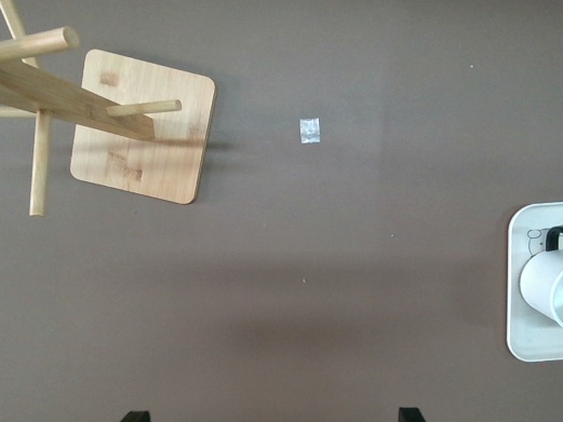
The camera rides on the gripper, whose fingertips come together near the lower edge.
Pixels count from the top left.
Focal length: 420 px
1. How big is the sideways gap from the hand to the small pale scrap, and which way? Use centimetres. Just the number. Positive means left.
-1.6
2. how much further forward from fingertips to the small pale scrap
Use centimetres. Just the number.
38.6
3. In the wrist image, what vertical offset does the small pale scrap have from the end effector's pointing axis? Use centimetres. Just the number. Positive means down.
-20.1
